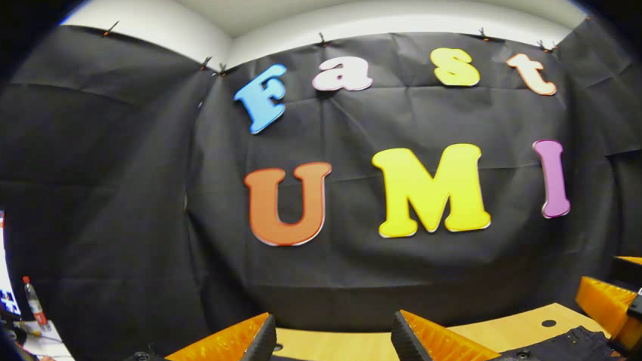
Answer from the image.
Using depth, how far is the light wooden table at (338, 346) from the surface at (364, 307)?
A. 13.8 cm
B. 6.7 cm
A
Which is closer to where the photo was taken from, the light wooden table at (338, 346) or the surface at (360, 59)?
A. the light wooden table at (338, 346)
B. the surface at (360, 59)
A
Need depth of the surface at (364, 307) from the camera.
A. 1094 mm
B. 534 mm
B
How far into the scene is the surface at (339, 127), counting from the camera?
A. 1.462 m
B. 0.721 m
B
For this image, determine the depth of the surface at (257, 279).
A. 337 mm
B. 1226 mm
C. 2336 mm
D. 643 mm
D
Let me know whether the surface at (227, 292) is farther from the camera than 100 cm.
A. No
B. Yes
A
